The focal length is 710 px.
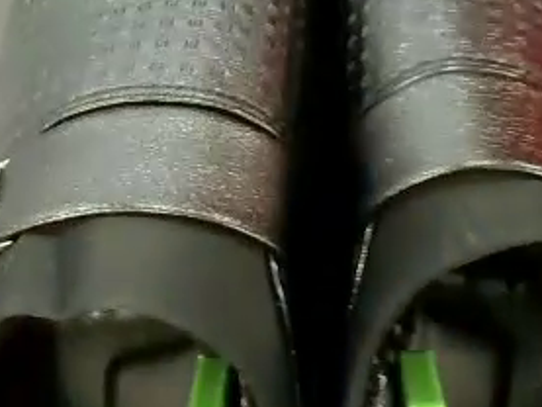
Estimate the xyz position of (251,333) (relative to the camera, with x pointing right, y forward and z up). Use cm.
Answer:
(-0.3, 11.4, -2.1)

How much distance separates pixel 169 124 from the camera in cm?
13.0

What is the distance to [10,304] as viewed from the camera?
0.11 meters

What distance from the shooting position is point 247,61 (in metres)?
0.14

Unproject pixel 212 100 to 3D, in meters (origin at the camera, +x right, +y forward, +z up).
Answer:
(-0.011, 0.133, 0.019)

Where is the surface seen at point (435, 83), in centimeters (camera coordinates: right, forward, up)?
(3.1, 13.2, 2.3)

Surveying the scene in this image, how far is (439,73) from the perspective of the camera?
0.436ft

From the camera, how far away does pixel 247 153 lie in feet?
0.43

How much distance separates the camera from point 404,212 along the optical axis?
0.12 metres

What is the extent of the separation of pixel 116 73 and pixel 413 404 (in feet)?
0.28

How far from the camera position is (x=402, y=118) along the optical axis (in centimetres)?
13.2

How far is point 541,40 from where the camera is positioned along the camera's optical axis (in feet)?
0.44

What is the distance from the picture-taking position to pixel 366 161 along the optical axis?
0.13 metres
